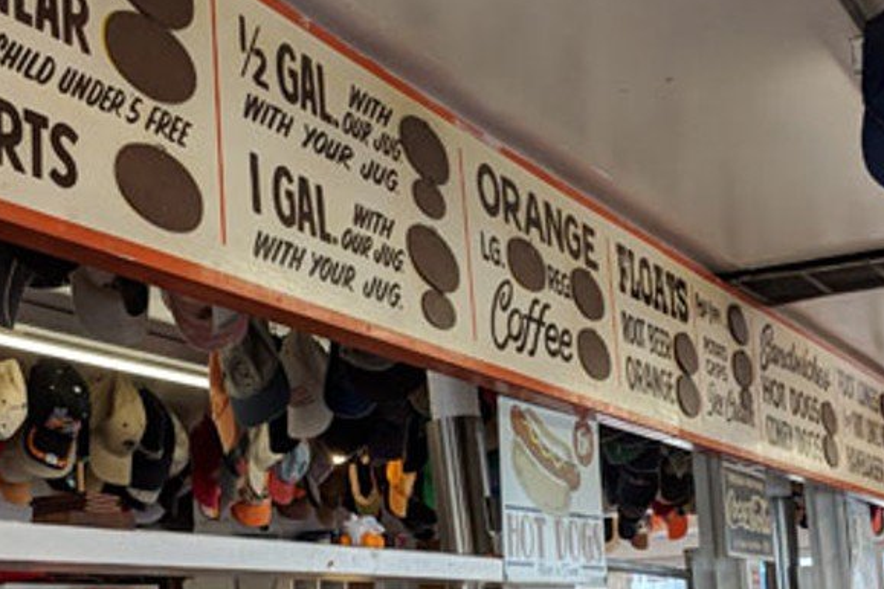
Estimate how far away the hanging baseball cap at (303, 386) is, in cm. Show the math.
Opposite edges: (301, 332), (311, 441)
True size ≈ 32.8 cm
Size in pixels = sqrt((311 - 301)^2 + (441 - 332)^2) = 109 px
Focal length ≈ 1530 px
Distance from the camera = focal length * true size / size in pixels = 1530 * 32.8 / 109 = 460.4 cm
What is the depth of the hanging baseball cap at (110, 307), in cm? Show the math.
Opposite edges: (110, 273), (110, 343)
True size ≈ 16.6 cm
Size in pixels = 343 - 273 = 70 px
Distance from the camera = focal length * true size / size in pixels = 1530 * 16.6 / 70 = 362.8 cm
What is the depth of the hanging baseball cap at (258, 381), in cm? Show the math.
Opposite edges: (249, 322), (268, 423)
True size ≈ 29.9 cm
Size in pixels = sqrt((268 - 249)^2 + (423 - 322)^2) = 103 px
Distance from the camera = focal length * true size / size in pixels = 1530 * 29.9 / 103 = 444.1 cm
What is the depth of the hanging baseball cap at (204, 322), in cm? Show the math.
Opposite edges: (160, 296), (248, 323)
True size ≈ 22.5 cm
Size in pixels = sqrt((248 - 160)^2 + (323 - 296)^2) = 92 px
Distance from the camera = focal length * true size / size in pixels = 1530 * 22.5 / 92 = 374.2 cm
